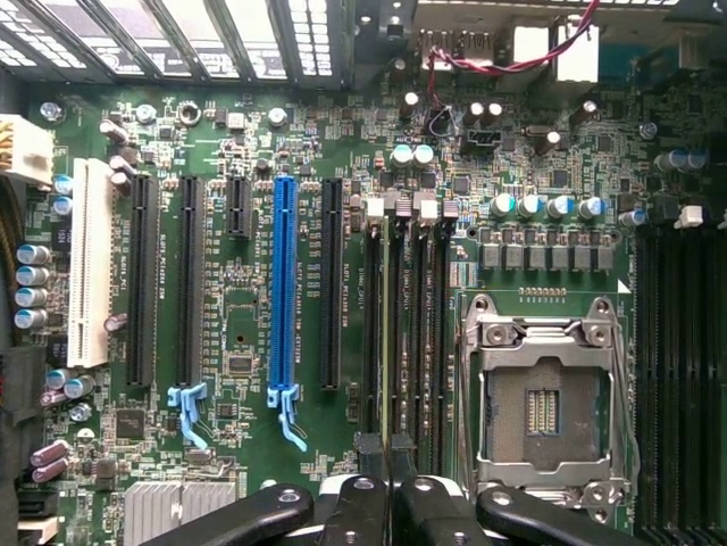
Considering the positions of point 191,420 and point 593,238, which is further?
point 593,238

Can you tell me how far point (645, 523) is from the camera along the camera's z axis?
0.656ft

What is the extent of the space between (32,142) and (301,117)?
113mm

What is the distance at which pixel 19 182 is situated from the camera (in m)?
0.192

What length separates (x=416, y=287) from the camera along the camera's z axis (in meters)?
0.201

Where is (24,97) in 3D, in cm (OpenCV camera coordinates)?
(-15.1, -8.1, 19.8)

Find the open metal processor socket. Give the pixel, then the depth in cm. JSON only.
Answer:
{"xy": [543, 398], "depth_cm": 20.0}

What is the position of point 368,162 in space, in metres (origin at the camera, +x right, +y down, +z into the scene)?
(0.003, -0.053, 0.203)

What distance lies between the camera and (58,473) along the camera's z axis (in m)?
0.194

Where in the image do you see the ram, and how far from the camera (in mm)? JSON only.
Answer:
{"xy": [386, 340], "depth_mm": 197}

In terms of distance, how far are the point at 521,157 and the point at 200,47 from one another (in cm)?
14.4

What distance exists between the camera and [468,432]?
199mm

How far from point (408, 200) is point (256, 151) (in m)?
0.073

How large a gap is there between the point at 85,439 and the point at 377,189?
17.0 cm

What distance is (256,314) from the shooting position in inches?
7.86

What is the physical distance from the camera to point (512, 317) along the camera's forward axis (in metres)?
0.201

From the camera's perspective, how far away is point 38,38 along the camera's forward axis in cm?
16.6
